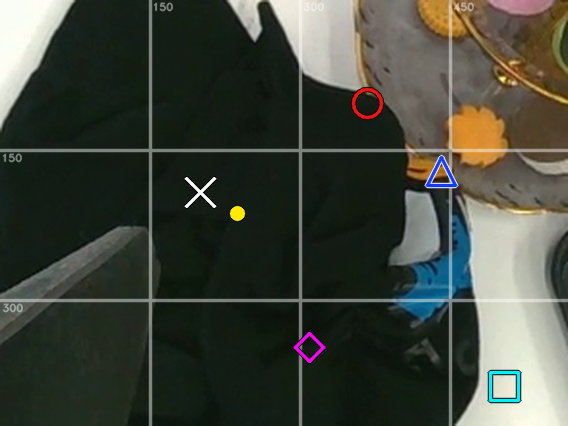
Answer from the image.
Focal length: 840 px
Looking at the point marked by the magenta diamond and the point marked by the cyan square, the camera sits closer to the point marked by the magenta diamond.
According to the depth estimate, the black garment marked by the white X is forty-six centimetres from the camera.
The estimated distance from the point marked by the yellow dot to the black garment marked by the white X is three centimetres.
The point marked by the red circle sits forty-seven centimetres from the camera.
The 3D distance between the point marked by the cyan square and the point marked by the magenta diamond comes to sixteen centimetres.
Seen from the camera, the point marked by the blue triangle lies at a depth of forty-seven centimetres.
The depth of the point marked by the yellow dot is forty-four centimetres.
